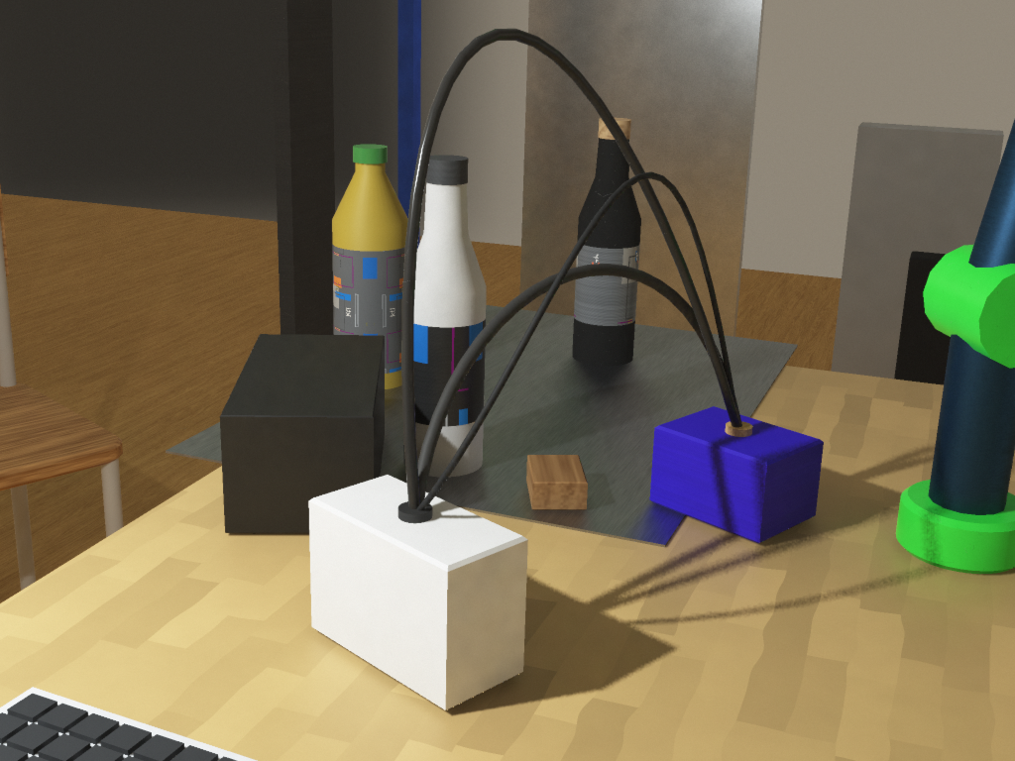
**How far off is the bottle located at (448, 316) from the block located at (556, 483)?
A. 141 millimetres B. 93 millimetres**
A. 141 millimetres

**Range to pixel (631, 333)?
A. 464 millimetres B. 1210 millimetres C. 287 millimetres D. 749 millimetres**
B. 1210 millimetres

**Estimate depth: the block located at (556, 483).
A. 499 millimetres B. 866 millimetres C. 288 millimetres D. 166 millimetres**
B. 866 millimetres

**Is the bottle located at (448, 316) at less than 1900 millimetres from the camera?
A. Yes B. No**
A. Yes

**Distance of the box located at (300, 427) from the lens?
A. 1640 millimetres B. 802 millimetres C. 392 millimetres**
B. 802 millimetres

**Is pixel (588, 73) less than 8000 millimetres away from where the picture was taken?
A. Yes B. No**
A. Yes

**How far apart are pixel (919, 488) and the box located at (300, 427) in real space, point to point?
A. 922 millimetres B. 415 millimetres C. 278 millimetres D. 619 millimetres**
B. 415 millimetres

